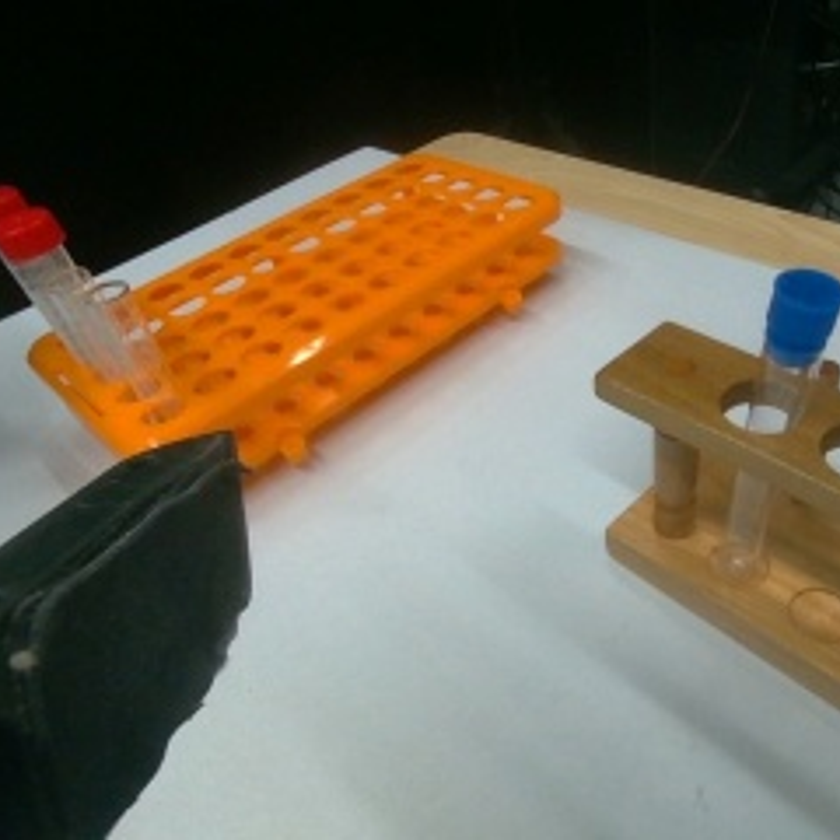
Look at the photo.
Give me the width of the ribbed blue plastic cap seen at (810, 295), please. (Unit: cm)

Approximately 1.4 cm.

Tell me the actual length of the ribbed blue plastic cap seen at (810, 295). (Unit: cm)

Approximately 2.1 cm.

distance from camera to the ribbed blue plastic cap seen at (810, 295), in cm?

Approximately 17.0 cm.

